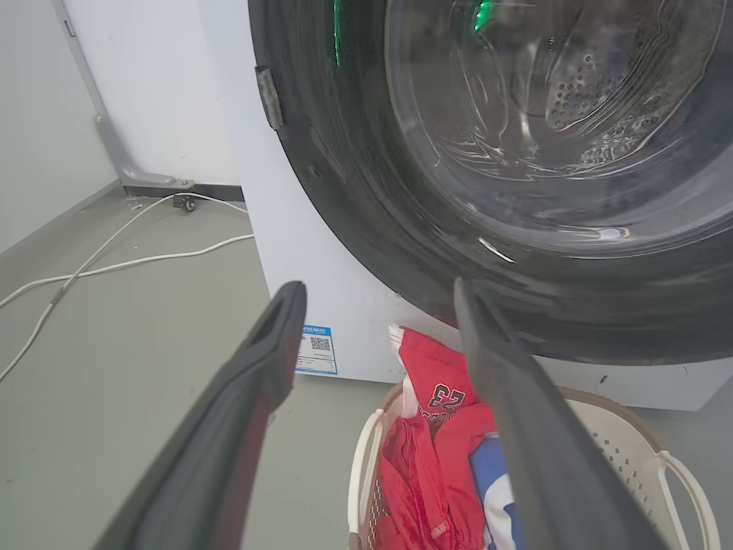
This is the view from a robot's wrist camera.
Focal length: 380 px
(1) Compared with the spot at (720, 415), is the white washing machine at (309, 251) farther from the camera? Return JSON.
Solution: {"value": false}
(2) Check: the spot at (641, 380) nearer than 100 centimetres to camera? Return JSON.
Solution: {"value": true}
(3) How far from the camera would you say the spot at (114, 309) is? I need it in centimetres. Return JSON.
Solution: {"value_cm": 80.1}
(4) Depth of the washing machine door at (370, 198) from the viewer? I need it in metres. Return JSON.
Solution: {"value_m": 0.343}
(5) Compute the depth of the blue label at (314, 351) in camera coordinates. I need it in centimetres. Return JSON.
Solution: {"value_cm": 55.1}
